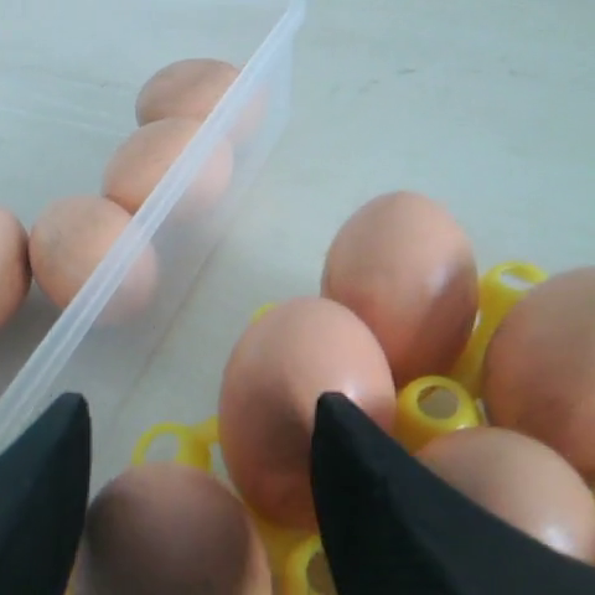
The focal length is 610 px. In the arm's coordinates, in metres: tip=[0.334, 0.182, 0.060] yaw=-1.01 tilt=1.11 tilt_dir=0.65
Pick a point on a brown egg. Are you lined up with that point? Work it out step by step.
Brown egg: at (399, 265)
Going straight down, the gripper lands at: (243, 561)
Gap right in the image: about 0.050 m
Gap up in the image: about 0.056 m
Image right, in the arm's axes = (cos(yaw), sin(yaw)) = (cos(-1.01), sin(-1.01)) = (0.532, -0.847)
Image up, in the arm's axes = (-sin(yaw), cos(yaw)) = (0.847, 0.532)
Move = gap right * image right + gap up * image up = 0.050 * (0.532, -0.847) + 0.056 * (0.847, 0.532) = (0.074, -0.013) m
Target = tip + move = (0.334, 0.182) + (0.074, -0.013) = (0.408, 0.169) m
Length of the move = sqrt(0.074^2 + (-0.013)^2) = 0.075 m
Lined up (within 0.02 m)? 0.075 >= 0.02, so no
